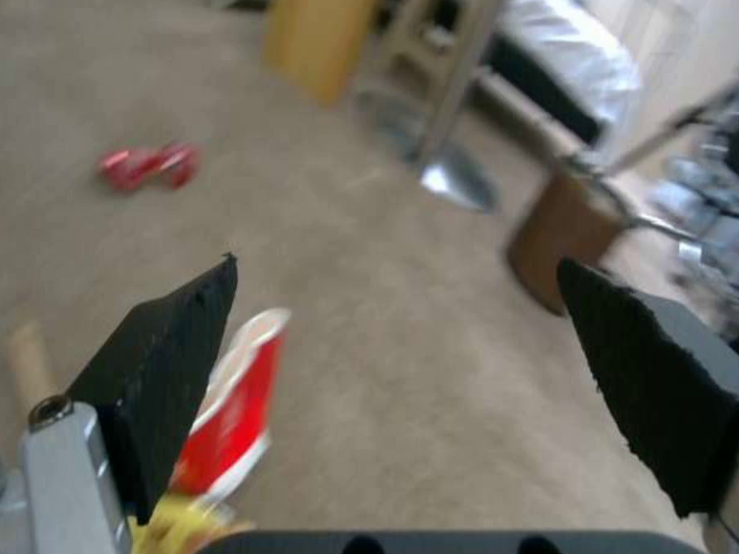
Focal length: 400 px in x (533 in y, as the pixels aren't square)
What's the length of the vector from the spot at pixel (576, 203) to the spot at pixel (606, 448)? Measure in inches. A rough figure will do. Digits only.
18
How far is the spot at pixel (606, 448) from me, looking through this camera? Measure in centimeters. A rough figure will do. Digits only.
79
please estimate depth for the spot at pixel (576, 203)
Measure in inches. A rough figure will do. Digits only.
39
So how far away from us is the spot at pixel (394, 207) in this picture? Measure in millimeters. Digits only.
936
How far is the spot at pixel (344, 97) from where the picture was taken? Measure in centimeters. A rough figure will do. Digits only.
120
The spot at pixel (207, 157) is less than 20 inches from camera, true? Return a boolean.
false
